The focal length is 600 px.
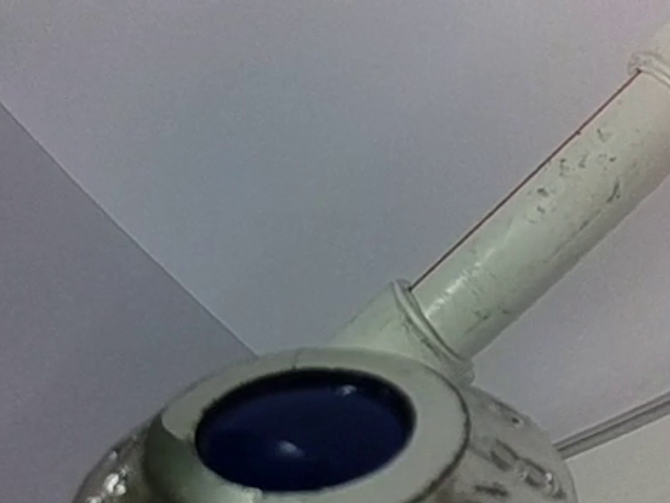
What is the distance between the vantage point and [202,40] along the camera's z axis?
596 mm

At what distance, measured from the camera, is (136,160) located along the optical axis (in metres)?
0.711

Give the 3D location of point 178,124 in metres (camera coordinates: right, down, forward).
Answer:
(-0.178, -0.146, 0.660)

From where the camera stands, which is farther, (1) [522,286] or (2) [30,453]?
(2) [30,453]

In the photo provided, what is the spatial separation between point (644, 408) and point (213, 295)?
556mm

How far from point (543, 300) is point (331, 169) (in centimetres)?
26.4

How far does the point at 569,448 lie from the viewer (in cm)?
66.1

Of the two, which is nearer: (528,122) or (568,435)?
(528,122)

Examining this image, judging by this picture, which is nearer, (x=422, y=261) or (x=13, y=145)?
(x=422, y=261)

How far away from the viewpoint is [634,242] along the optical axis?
0.541m

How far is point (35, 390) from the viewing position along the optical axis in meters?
0.577

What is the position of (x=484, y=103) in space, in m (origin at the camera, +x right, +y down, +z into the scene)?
(0.136, -0.136, 0.526)

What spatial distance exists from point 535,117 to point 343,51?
7.40 inches

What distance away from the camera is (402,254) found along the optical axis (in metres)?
0.641

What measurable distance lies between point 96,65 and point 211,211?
229mm

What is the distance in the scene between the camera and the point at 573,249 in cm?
13.6

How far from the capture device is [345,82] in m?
0.565

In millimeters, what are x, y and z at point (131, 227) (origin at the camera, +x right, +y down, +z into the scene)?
(-272, -35, 772)

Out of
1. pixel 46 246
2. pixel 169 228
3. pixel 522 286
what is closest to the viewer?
pixel 522 286

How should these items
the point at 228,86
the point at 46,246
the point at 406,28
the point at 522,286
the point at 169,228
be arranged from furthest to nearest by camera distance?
the point at 169,228, the point at 46,246, the point at 228,86, the point at 406,28, the point at 522,286

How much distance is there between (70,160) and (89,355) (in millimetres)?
276

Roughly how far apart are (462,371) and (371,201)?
483 mm

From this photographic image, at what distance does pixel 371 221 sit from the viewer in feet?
2.084
